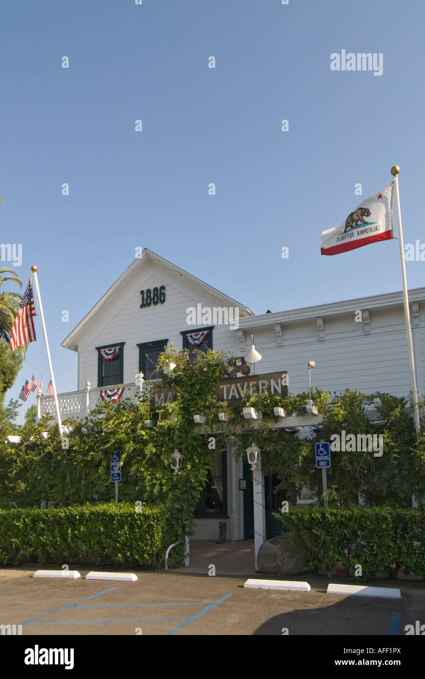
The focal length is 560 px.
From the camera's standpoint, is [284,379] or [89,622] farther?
[284,379]

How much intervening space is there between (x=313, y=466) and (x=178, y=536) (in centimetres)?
337

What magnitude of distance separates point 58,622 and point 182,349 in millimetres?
10655

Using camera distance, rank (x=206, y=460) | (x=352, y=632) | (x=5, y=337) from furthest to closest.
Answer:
1. (x=5, y=337)
2. (x=206, y=460)
3. (x=352, y=632)

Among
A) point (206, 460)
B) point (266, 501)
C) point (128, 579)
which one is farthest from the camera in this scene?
point (266, 501)

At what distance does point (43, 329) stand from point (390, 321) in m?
9.01

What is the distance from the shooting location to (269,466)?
12.0 m

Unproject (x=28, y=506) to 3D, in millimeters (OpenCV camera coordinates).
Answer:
(-4864, 4412, 14844)

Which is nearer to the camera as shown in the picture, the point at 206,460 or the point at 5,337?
the point at 206,460

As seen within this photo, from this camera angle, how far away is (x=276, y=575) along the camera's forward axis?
431 inches

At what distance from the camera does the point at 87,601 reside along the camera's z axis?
913cm

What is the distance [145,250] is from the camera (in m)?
18.9

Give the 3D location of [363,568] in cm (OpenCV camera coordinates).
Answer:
(268, 406, 996)

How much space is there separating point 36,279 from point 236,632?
10.7 meters

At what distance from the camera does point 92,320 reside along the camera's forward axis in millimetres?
19719

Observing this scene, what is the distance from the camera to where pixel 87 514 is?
12695 mm

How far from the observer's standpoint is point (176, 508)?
1236 centimetres

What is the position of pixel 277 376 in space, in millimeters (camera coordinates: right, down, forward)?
(1432, 810, 12328)

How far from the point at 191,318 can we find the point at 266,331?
2630 millimetres

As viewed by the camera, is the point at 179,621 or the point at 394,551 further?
the point at 394,551

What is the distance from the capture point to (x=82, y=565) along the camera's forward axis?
1312cm

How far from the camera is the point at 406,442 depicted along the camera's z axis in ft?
34.8
